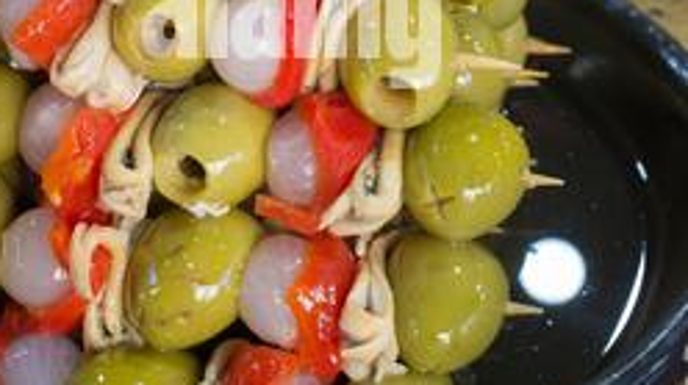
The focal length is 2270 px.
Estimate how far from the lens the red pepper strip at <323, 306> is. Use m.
0.410 meters
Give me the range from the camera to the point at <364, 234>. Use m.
0.414 meters
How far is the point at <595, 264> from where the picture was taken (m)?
0.454 meters
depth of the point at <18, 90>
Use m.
0.422 meters
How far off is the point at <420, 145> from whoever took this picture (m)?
0.408 meters
